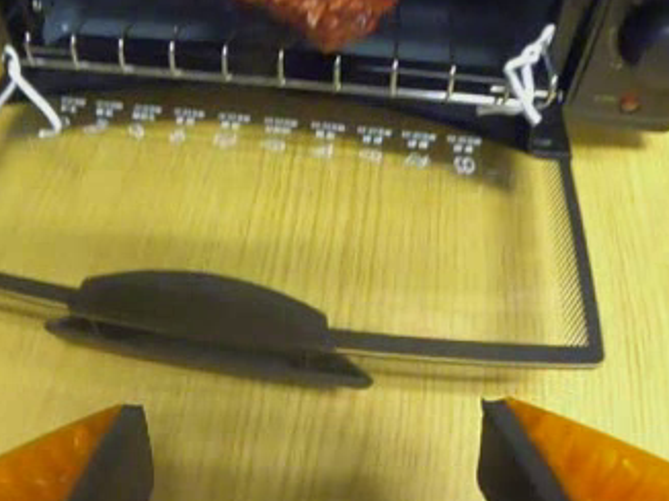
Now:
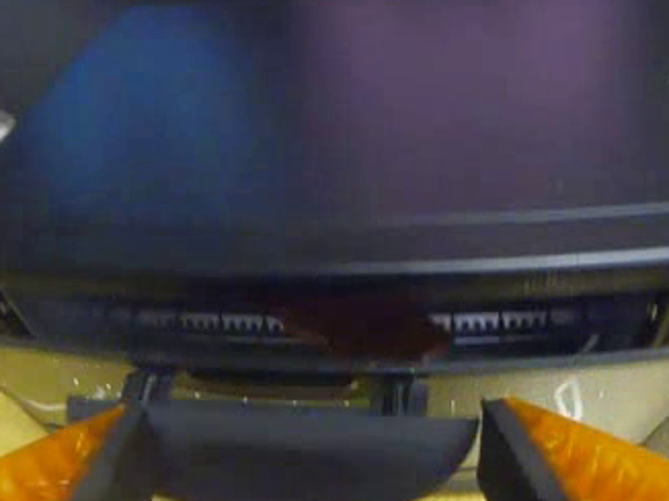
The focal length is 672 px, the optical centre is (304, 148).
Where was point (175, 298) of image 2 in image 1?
out of view
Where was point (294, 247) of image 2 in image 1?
out of view
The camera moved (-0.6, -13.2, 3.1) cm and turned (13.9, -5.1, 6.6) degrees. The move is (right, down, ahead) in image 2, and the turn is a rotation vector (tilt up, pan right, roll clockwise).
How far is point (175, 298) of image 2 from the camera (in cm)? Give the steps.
Same point in image 1: out of view, so can't triangulate
Depth ≈ 18.1 cm
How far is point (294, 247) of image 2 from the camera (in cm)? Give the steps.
Same point in image 1: out of view, so can't triangulate
Depth ≈ 17.8 cm
